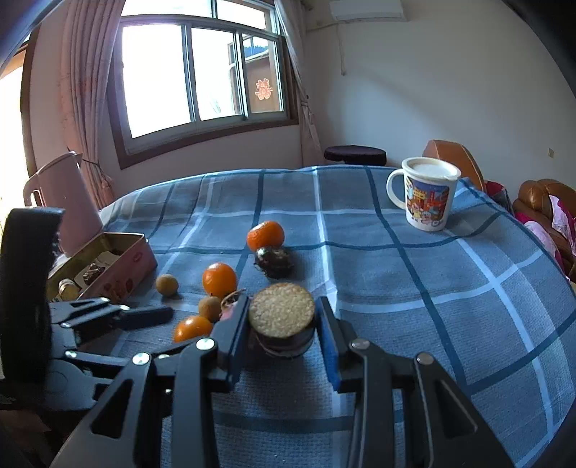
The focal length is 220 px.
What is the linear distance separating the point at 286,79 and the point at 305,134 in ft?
2.232

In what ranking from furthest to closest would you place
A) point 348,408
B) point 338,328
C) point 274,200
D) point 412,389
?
point 274,200 > point 348,408 > point 338,328 > point 412,389

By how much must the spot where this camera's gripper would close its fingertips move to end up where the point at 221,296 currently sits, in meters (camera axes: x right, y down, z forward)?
(-0.059, 0.013, 0.077)

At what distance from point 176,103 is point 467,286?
170.3 cm

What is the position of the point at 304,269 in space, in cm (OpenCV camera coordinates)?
(2.6, 2.5, 24.3)

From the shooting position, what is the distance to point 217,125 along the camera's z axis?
146.2 centimetres

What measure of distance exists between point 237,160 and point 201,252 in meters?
1.546

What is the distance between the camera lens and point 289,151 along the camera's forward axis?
2.190m

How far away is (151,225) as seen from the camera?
1.290 feet

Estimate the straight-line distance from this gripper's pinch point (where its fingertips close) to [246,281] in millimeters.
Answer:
119

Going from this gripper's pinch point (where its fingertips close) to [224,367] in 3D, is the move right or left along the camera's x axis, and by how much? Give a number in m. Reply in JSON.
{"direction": "left", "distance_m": 0.021}

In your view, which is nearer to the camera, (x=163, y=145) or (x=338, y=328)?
(x=338, y=328)

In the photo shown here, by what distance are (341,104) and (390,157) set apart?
81.0 centimetres

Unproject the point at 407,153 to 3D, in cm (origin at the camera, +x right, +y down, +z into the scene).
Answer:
(135.6, -100.3, 193.4)

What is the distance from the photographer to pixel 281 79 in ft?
5.963

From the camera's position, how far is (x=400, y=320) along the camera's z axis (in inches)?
6.75

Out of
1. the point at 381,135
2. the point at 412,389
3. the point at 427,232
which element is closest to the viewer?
the point at 412,389

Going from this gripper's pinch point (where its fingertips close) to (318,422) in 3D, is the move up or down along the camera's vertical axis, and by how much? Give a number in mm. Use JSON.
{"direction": "down", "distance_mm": 77}

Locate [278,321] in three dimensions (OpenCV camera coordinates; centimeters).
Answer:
(-0.1, 3.5, 10.0)

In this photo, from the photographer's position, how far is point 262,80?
173.9 centimetres

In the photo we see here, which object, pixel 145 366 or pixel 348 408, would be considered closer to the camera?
pixel 145 366

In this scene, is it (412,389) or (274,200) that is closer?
(412,389)

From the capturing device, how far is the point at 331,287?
206 millimetres

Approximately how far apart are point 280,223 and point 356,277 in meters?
0.161

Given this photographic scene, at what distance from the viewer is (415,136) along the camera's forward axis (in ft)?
5.848

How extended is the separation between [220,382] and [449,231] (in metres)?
0.362

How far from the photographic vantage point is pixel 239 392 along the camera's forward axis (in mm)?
133
